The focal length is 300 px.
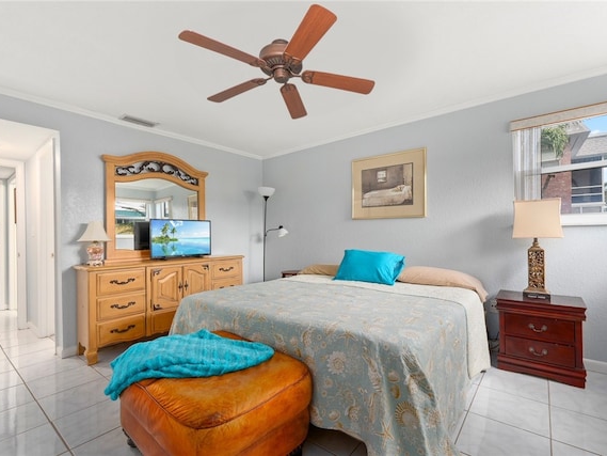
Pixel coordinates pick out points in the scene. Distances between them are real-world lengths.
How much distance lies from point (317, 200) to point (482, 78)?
2362 millimetres

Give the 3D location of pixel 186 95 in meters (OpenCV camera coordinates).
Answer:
(-1.10, -1.24, 2.79)

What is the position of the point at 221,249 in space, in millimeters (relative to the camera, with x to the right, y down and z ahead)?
(-1197, 312, 4329)

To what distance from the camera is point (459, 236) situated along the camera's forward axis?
118 inches

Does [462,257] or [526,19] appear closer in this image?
[526,19]

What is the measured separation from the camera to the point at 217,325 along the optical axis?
81.4 inches

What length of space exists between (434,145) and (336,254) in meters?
1.78

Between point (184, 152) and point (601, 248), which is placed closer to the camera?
point (601, 248)

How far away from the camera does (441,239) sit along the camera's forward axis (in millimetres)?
3124

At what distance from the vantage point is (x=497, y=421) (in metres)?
1.77

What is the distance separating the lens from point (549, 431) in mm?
1655

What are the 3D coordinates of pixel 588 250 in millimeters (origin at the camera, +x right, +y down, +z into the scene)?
(2347, 185, 2385)

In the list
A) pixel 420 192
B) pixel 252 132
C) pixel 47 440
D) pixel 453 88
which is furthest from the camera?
pixel 252 132

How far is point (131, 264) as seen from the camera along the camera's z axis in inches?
119

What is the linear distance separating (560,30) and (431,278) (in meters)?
2.00

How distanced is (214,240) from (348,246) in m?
1.90

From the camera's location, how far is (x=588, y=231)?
238cm

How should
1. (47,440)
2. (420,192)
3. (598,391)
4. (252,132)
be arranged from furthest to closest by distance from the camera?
(252,132), (420,192), (598,391), (47,440)

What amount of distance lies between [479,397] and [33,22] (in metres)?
3.77

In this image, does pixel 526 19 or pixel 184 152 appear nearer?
pixel 526 19

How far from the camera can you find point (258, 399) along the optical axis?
1.25m

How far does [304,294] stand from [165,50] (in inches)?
81.2

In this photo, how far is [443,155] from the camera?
10.2ft
